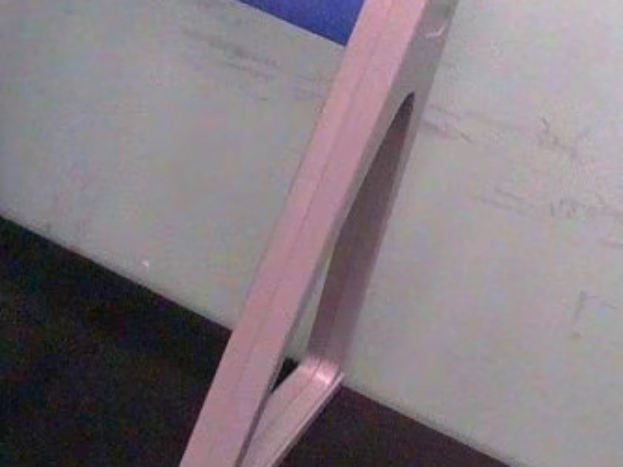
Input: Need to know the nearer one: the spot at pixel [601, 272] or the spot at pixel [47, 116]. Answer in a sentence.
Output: Pretty sure it's the spot at pixel [601, 272].
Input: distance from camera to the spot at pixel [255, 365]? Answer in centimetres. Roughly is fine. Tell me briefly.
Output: Depth: 28 cm.
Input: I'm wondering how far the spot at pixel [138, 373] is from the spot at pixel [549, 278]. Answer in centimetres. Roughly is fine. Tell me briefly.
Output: Around 23 cm, point to point.
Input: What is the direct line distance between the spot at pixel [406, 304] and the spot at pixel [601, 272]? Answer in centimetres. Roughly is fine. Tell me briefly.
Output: About 11 cm, straight-line.
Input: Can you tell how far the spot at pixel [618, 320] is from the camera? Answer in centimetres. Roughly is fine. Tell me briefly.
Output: About 38 cm.
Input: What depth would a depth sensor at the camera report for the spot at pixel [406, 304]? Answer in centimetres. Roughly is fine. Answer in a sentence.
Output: The spot at pixel [406, 304] sits about 42 cm away.
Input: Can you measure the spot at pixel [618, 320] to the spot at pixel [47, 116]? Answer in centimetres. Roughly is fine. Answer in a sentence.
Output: I get 37 cm.
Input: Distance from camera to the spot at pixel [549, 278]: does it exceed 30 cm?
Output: yep
